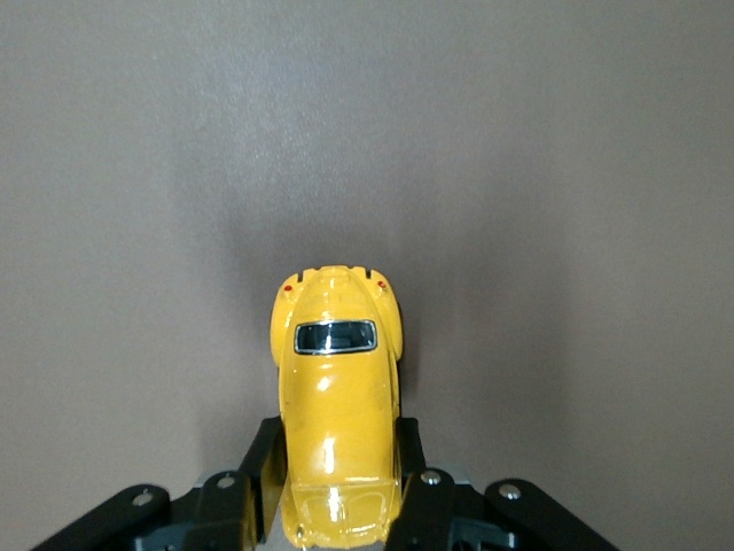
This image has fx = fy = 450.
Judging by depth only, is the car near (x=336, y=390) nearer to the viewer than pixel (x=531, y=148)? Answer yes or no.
Yes
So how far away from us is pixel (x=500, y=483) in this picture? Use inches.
4.4 in
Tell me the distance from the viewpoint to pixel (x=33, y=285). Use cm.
16.5 cm
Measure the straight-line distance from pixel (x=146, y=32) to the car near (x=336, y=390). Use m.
0.143 m
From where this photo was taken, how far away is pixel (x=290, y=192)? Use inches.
6.5 in
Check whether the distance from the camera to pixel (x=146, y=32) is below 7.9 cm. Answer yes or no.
No
